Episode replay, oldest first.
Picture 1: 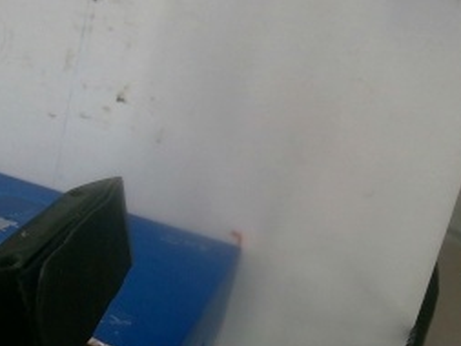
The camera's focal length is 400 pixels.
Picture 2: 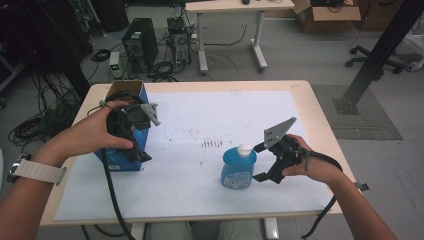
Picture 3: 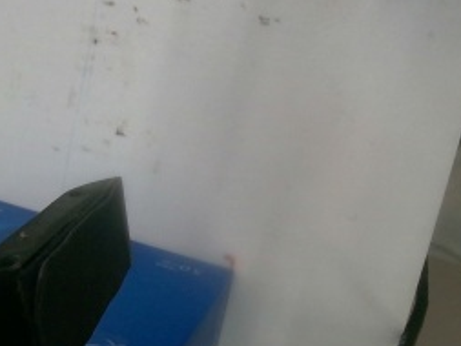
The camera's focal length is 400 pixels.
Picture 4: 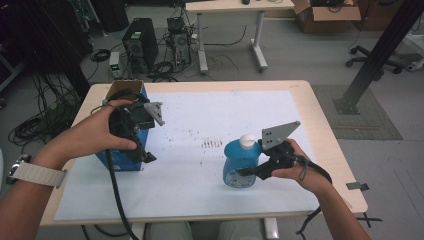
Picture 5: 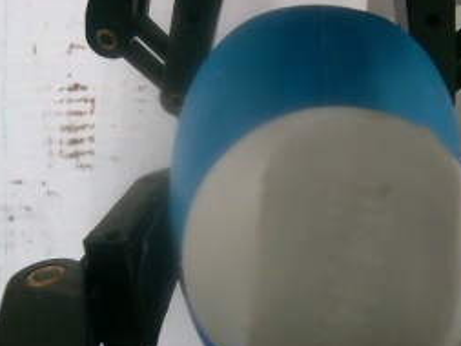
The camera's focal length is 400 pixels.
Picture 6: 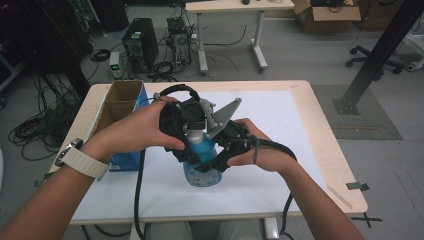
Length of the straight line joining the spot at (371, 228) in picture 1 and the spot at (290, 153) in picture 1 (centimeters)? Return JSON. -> {"result_cm": 8.0}
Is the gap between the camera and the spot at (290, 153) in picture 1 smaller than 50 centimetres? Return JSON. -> {"result": true}
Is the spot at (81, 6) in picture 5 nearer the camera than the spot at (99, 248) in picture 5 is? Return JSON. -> {"result": false}
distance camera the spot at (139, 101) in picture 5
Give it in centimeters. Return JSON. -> {"result_cm": 34.1}
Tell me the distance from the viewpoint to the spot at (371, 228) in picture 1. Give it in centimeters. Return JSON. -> {"result_cm": 28.0}
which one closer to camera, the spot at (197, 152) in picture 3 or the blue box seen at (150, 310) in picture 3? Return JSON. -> {"result": "blue box seen at (150, 310) in picture 3"}
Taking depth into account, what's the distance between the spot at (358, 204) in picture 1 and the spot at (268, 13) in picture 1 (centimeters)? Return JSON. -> {"result_cm": 15.2}
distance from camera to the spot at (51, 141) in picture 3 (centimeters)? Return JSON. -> {"result_cm": 34.3}
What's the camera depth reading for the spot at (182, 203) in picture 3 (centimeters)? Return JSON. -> {"result_cm": 32.2}
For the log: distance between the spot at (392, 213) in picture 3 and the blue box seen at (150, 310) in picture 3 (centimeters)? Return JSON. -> {"result_cm": 18.6}
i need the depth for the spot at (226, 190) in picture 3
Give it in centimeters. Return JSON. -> {"result_cm": 31.5}
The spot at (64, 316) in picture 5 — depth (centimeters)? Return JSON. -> {"result_cm": 6.3}
